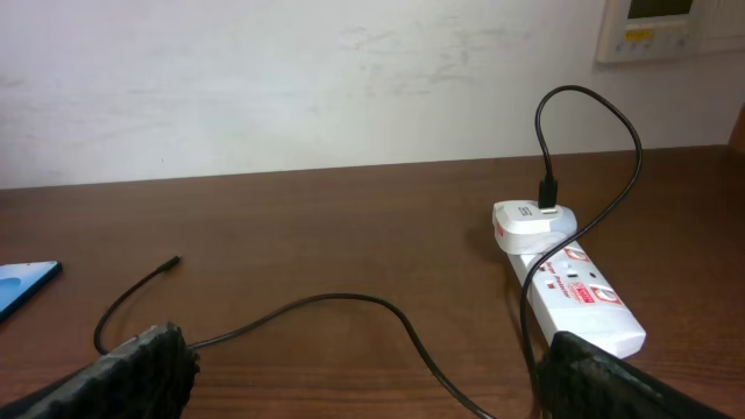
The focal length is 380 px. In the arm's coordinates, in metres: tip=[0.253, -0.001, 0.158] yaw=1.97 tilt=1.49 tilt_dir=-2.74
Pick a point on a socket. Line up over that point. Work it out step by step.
Socket: at (576, 285)
Going straight down, the gripper lands: below the picture
Error right in the picture ≈ 0.161 m
Error up in the picture ≈ 0.178 m
Picture right, in the arm's axes = (cos(yaw), sin(yaw)) = (cos(1.97), sin(1.97)) = (-0.389, 0.921)
Picture up, in the arm's axes = (-sin(yaw), cos(yaw)) = (-0.921, -0.389)
Move = error right × picture right + error up × picture up = 0.161 × (-0.389, 0.921) + 0.178 × (-0.921, -0.389) = (-0.227, 0.079) m
New position = tip + move = (0.253, -0.001) + (-0.227, 0.079) = (0.026, 0.078) m
Length of the move = √((-0.227)² + 0.079²) = 0.240 m
Already lined up (within 0.02 m)? 0.240 ≥ 0.02, so no
